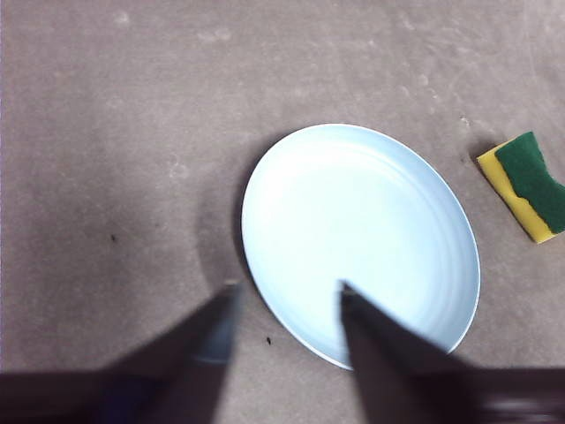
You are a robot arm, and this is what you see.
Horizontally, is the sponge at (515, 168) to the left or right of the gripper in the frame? Right.
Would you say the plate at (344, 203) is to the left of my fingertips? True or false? False.
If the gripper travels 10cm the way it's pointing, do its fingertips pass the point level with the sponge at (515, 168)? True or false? False.
